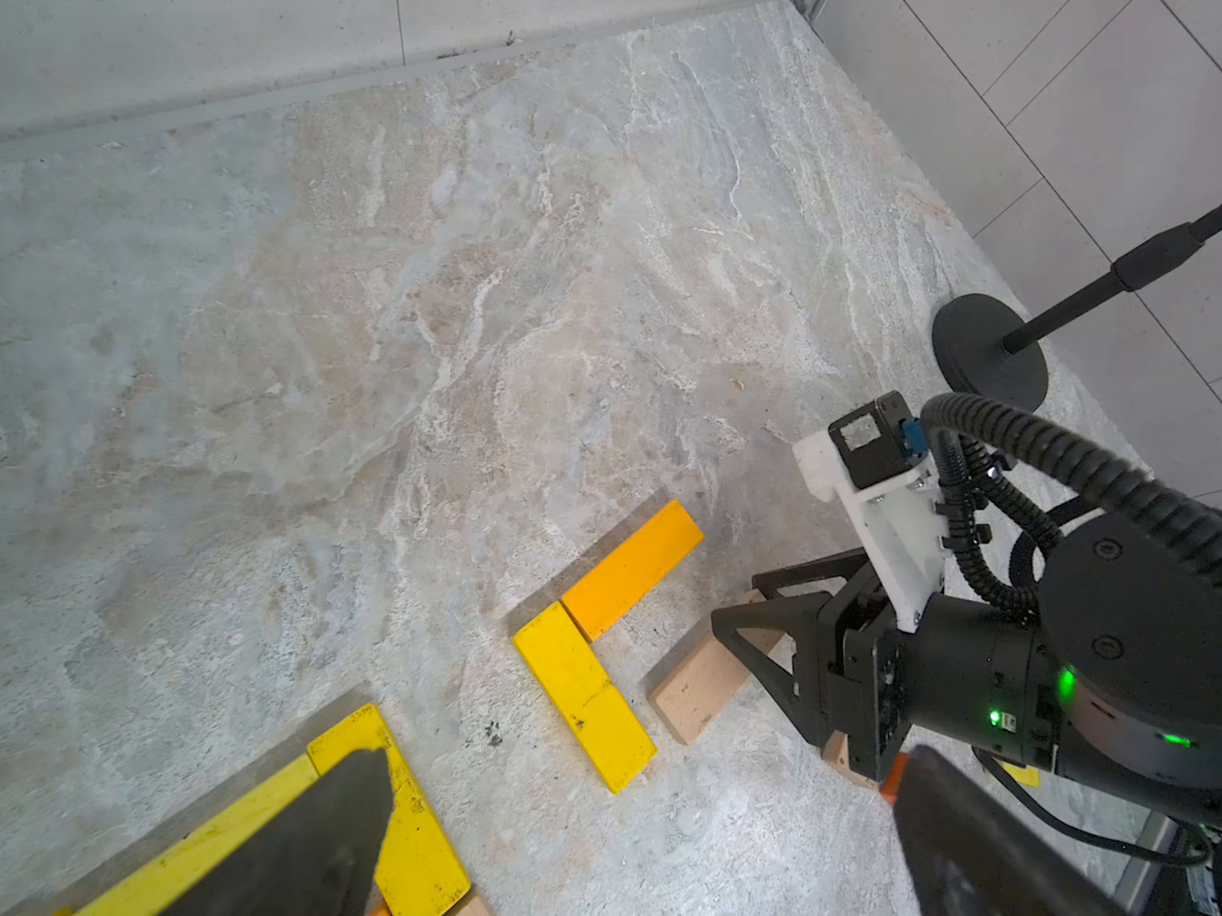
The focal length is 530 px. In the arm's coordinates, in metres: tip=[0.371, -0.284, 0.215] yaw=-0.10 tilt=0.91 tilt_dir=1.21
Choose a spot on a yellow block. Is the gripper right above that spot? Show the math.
Yellow block: at (566, 668)
Where the gripper would land: (520, 724)
Offset right in the image ≈ 0.020 m
Offset up in the image ≈ 0.024 m
Image right, in the arm's axes = (cos(yaw), sin(yaw)) = (cos(-0.10), sin(-0.10)) = (0.995, -0.100)
Image up, in the arm's axes = (-sin(yaw), cos(yaw)) = (0.100, 0.995)
Move = offset right × image right + offset up × image up = 0.020 × (0.995, -0.100) + 0.024 × (0.100, 0.995) = (0.022, 0.022) m
Target = tip + move = (0.371, -0.284) + (0.022, 0.022) = (0.393, -0.262) m
Length of the move = √(0.022² + 0.022²) = 0.031 m
Lined up (within 0.02 m)? 0.031 ≥ 0.02, so no
